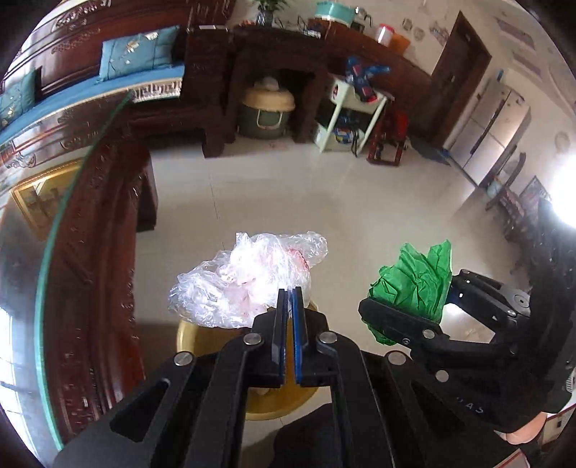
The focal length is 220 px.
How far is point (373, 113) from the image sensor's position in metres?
1.271

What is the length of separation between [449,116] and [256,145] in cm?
309.5

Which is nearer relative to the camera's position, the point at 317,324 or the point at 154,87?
the point at 317,324

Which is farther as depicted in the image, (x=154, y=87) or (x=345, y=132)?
(x=345, y=132)

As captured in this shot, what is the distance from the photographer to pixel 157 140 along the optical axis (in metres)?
1.026

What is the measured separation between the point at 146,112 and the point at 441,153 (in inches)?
142.83

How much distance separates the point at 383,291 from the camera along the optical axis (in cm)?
12.7

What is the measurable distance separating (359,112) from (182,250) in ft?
4.829

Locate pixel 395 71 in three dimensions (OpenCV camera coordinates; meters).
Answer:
(0.799, -1.273, 1.155)

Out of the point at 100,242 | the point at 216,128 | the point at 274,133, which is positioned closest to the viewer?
the point at 100,242

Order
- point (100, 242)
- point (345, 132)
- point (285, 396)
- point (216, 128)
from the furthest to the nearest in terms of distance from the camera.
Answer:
point (345, 132) > point (216, 128) > point (285, 396) > point (100, 242)

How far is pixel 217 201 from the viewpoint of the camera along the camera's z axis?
88.5 cm

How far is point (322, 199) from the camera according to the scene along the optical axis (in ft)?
3.510

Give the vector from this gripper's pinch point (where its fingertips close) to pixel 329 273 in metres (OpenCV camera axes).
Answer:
(0.149, 0.088, 0.688)

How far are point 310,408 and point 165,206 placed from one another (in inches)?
35.28

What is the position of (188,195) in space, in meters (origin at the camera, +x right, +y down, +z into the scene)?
(-0.429, -0.191, 0.862)

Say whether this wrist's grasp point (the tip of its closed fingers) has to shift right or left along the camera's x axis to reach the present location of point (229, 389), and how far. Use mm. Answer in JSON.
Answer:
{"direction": "left", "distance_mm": 18}

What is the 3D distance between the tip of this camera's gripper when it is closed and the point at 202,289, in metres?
0.065

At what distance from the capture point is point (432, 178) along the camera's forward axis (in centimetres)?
177.9

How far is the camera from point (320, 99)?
3.751ft

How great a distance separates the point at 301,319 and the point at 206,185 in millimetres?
957

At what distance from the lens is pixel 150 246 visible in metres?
0.678

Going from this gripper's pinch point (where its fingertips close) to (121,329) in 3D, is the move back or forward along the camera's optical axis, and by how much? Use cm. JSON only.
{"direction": "forward", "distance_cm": 12.5}

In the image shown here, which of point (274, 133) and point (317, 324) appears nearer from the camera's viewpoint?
point (317, 324)

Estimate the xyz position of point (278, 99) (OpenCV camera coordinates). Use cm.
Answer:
(-6.5, -79.2, 106.9)

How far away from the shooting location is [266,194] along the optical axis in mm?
987

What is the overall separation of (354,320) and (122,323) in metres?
0.693
